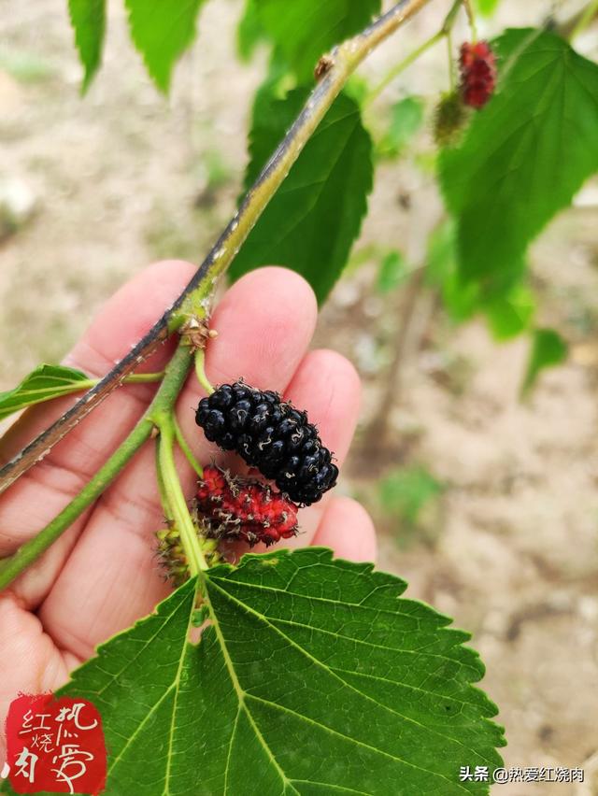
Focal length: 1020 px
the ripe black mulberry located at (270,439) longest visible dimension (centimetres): 3.0
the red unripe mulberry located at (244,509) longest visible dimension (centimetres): 2.1
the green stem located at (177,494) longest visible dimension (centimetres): 3.0
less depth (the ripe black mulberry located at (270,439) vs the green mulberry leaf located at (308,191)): ripe black mulberry
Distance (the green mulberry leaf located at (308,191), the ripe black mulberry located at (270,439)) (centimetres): 6.4
